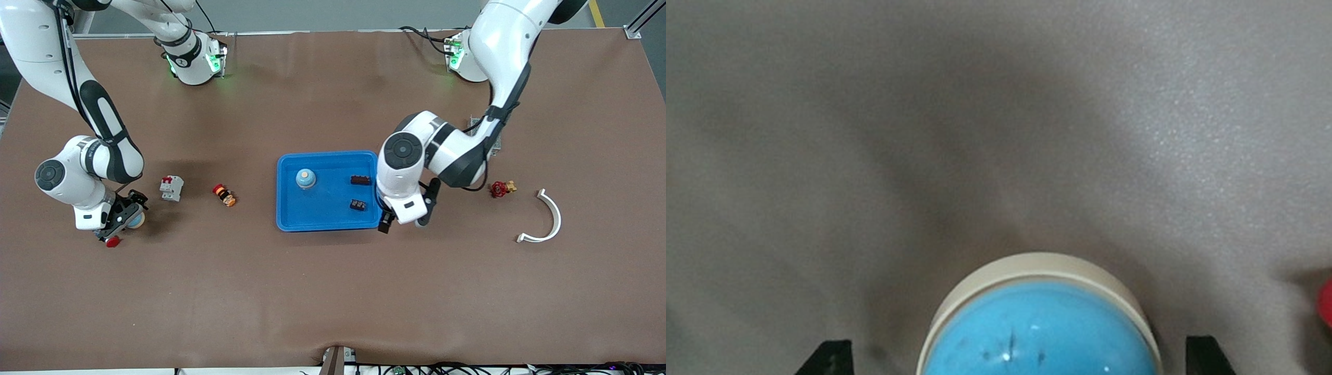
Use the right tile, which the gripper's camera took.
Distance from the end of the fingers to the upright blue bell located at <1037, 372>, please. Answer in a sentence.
Measured at the fingertips, my distance to the upright blue bell located at <1037, 372> is 4.6 centimetres.
